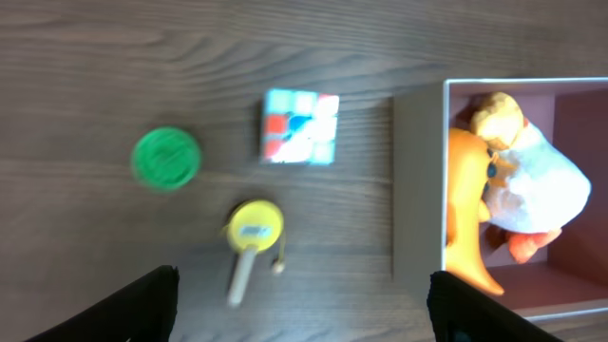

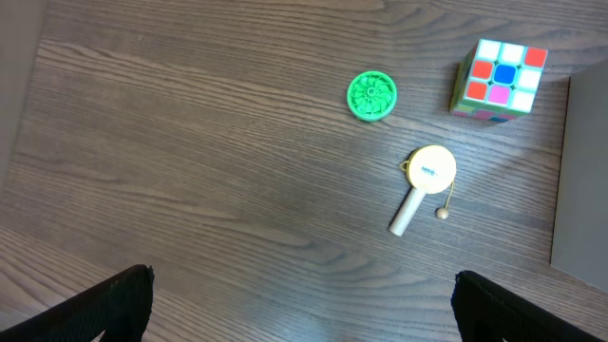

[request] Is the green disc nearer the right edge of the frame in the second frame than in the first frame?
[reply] yes
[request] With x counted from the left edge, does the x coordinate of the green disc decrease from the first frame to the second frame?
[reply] no
